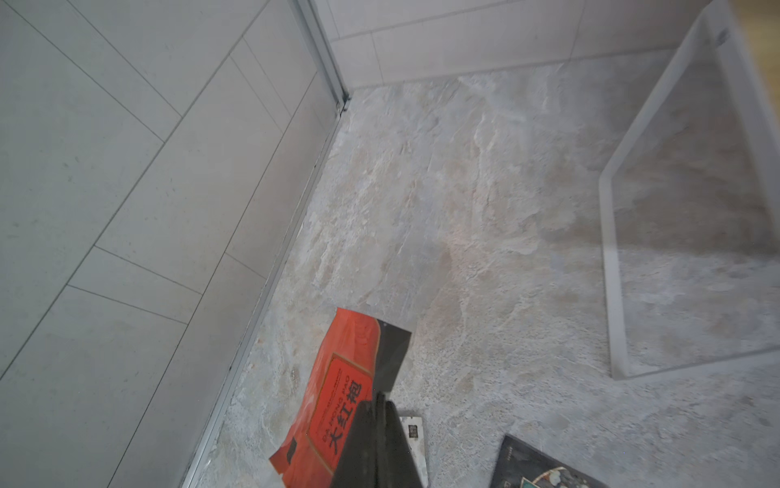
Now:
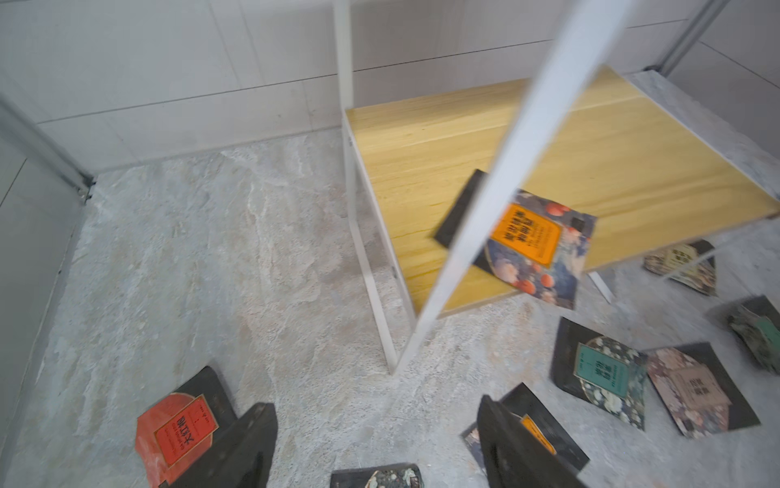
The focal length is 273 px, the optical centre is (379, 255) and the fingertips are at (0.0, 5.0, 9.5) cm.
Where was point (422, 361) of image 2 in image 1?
[670, 386]
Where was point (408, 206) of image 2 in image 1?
out of view
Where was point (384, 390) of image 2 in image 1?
[596, 389]
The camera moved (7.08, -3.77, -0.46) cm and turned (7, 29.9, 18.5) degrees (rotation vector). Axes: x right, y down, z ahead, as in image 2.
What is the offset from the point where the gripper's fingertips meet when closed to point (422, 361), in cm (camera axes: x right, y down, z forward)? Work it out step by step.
In image 1: (670, 386)
Lens distortion: small
Without the rotation = (670, 386) rotated by (-7, -29.9, -18.5) degrees = (490, 326)
Parallax in x = 490 - 422 = 68 px
Pixels from centre = 490 - 379 = 111 px
Depth = (focal length × move right - pixels from centre × move ahead) / parallax = (273 × 7.08 - 111 × (-0.46)) / 68 = (1932.84 - (-51.06)) / 68 = 1983.9 / 68 = 29.2 cm
Right of the camera ≈ 4.5 cm
Down from the camera ≈ 10.5 cm
Offset = (right, down, depth) - fingertips = (4.5, 10.5, 29.2) - (0.0, 5.0, 9.5) = (4.5, 5.5, 19.7) cm
Between the fingers? no
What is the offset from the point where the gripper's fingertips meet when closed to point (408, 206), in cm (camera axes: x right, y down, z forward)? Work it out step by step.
In image 1: out of view, so can't triangulate
Depth by eye ≈ 19.5 cm
Right of the camera ≈ 2.0 cm
Down from the camera ≈ -3.3 cm
Offset = (right, down, depth) - fingertips = (2.0, -3.3, 19.5) - (0.0, 5.0, 9.5) = (2.0, -8.3, 10.0) cm
Between the fingers? no
